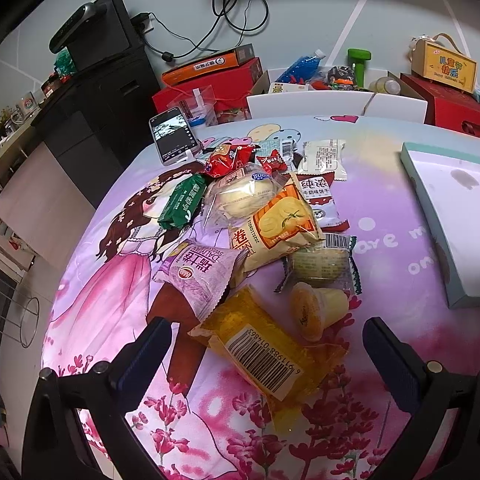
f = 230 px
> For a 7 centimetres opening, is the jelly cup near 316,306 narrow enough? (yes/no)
Yes
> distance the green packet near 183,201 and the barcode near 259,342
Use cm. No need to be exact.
19 centimetres
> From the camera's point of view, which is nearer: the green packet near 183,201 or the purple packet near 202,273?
The purple packet
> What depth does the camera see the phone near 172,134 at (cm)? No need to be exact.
38 centimetres
